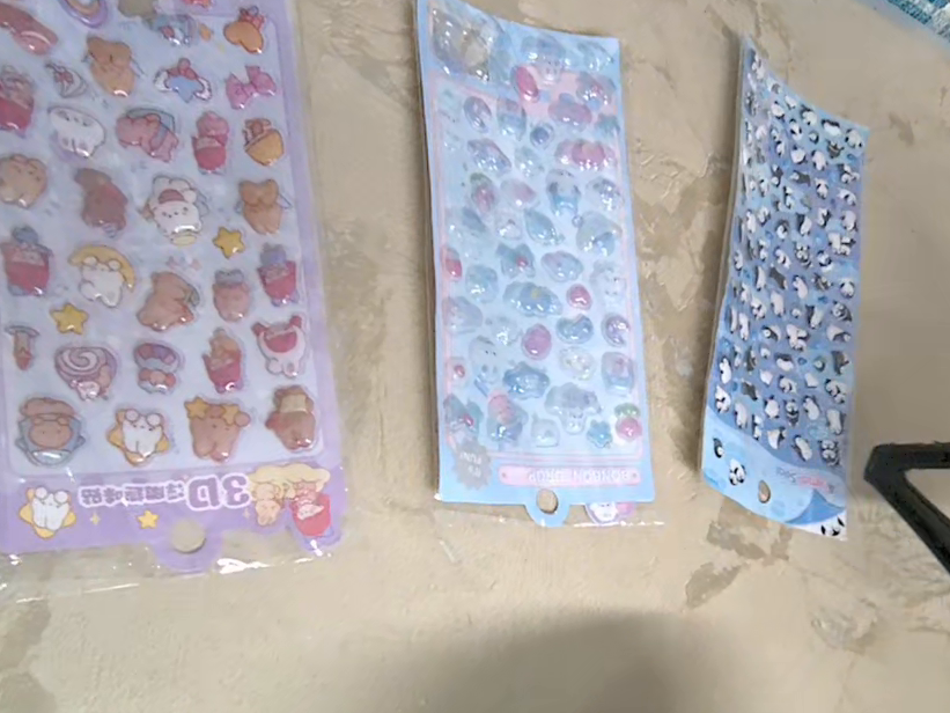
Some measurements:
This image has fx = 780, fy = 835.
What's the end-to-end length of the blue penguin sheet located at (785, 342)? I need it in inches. 8.3 inches
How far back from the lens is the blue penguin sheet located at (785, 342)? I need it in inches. 14.4 inches
